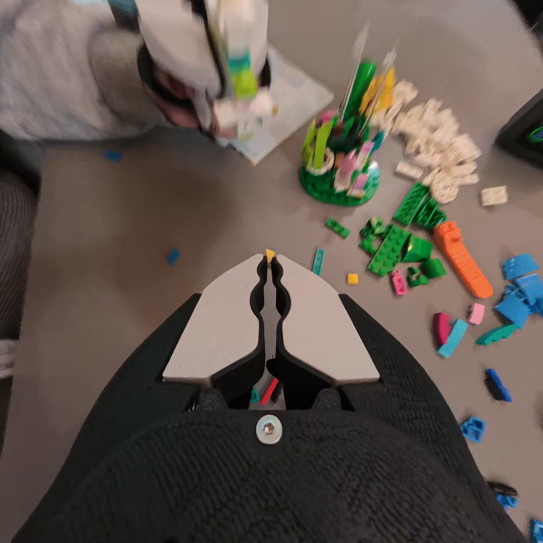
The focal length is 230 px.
> closest to cam between the point at x=421, y=106 and the point at x=511, y=243?
The point at x=511, y=243
> Is the point at x=76, y=524 more distant from the camera than 2cm? Yes or no?
Yes
> How big is the depth gap between the point at x=22, y=196 and the point at x=385, y=240, in centimeters?
About 4.3cm
